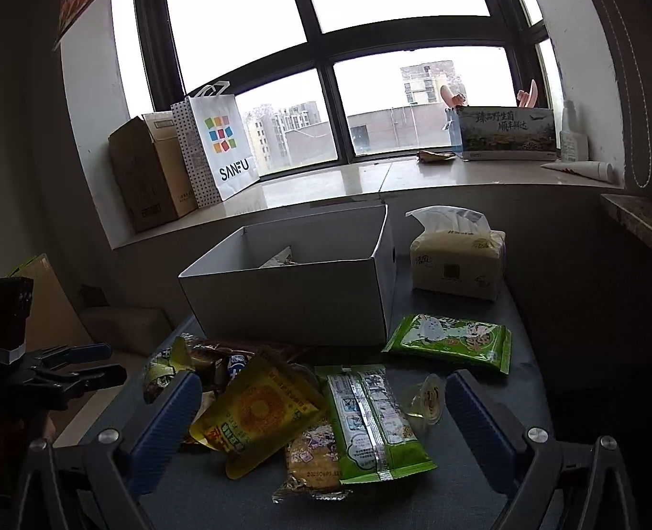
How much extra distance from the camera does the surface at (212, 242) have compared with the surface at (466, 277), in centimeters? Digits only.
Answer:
31.5
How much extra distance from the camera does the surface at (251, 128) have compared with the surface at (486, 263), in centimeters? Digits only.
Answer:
77.2
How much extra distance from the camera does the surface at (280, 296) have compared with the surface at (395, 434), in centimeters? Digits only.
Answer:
14.6
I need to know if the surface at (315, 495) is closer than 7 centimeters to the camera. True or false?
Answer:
false
